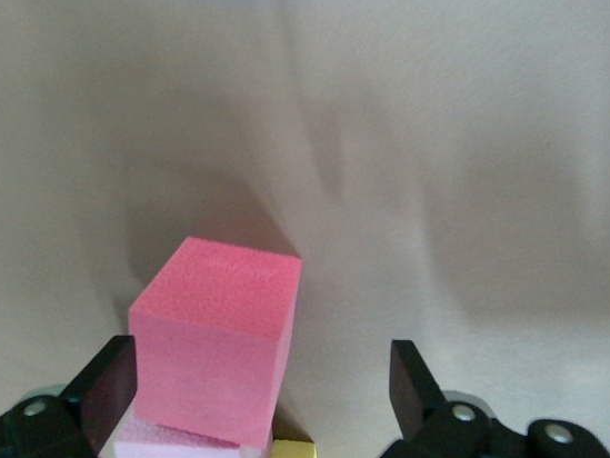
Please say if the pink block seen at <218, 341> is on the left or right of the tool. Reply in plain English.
Looks like left.

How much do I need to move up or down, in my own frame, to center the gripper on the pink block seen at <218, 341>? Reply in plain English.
0.3 inches up in the wrist view.

